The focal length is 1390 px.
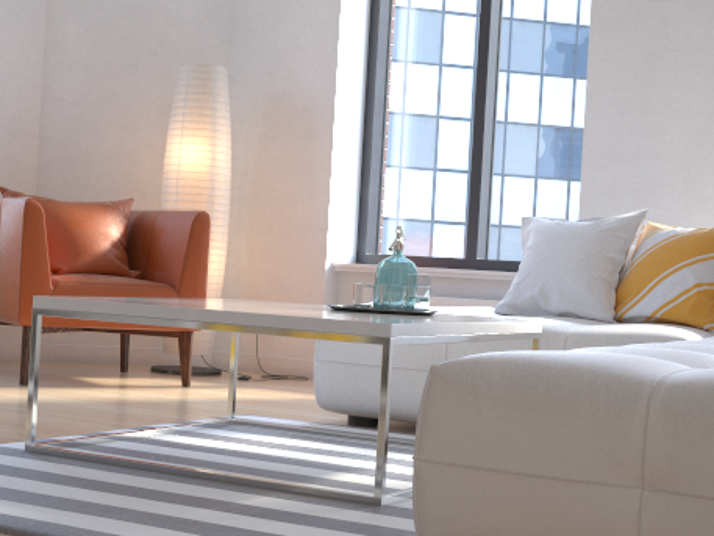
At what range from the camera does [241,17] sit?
7.37 meters

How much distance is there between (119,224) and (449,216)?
1835 millimetres

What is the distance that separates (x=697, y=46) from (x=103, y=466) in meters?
3.78

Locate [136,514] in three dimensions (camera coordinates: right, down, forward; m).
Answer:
(-0.47, 0.53, 2.96)

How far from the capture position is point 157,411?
510cm

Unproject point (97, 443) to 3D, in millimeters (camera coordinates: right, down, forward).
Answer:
(-766, 518, 4048)

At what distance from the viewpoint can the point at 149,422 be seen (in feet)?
15.6

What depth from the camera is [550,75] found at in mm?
7096

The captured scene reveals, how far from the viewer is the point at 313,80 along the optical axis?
716 centimetres

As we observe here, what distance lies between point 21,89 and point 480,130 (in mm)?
2344

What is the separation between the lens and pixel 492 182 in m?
7.22

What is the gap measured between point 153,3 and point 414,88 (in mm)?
1453

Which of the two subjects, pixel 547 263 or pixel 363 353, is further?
pixel 547 263

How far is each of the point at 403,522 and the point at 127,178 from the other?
4.45 m

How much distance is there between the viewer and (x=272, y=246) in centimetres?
724

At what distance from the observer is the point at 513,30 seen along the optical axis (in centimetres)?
719

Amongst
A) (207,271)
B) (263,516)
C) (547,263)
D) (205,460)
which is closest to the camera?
(263,516)

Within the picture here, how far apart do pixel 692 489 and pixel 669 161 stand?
422cm

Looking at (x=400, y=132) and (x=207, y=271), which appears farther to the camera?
(x=400, y=132)

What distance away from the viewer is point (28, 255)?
5724mm

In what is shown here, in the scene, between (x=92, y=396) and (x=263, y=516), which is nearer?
(x=263, y=516)

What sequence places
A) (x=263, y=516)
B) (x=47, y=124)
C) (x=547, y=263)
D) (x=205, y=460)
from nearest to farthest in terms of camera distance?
(x=263, y=516), (x=205, y=460), (x=547, y=263), (x=47, y=124)

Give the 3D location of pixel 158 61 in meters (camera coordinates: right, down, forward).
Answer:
(-1.05, -1.09, 7.27)
